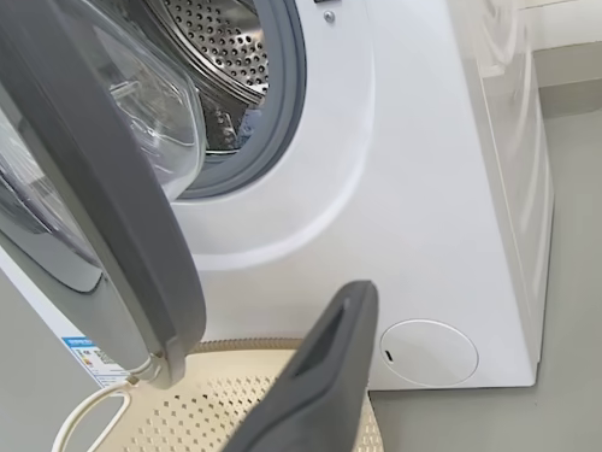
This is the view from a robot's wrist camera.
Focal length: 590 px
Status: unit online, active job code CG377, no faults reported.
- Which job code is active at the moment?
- CG377
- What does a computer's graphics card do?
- It processes and produces the images shown on the screen.
- need distance the basket at pixel [206, 403] to the machine at pixel [429, 168]
Answer in a sentence.
- A string stretched from the basket at pixel [206, 403] to the machine at pixel [429, 168] would measure 38.8 centimetres.
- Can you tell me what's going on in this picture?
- A white front-loading washing machine stands with its door open on a grey floor, with a cream perforated basket in front of it and a dark gripper finger in the foreground.
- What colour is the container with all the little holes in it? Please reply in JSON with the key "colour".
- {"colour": "cream"}
